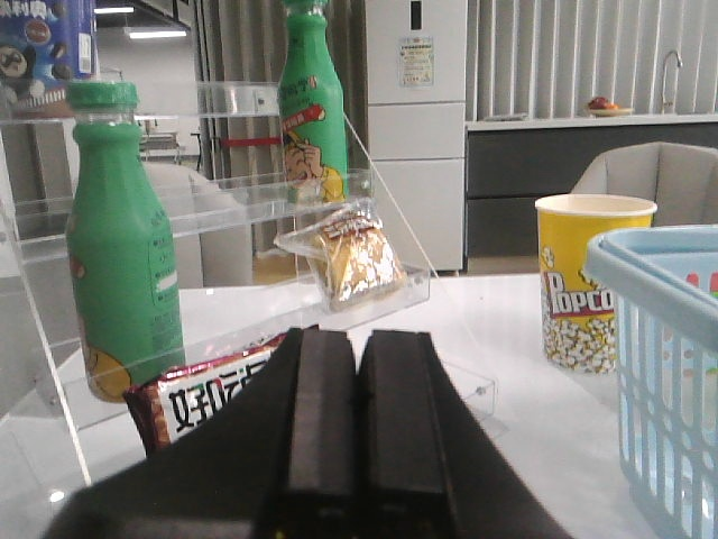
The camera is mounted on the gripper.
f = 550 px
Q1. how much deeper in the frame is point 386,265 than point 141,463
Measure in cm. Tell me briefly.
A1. Point 386,265 is farther by 46.3 centimeters.

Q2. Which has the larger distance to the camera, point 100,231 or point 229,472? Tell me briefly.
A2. Point 100,231, by depth.

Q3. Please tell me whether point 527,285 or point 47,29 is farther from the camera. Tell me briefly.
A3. My answer is point 527,285.

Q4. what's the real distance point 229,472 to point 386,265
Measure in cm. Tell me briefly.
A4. About 46.4 centimeters, straight-line.

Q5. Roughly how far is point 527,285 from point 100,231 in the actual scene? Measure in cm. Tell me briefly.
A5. It comes to 69.8 centimeters.

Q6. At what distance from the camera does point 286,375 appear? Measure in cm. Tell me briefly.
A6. It's about 9.6 centimeters away.

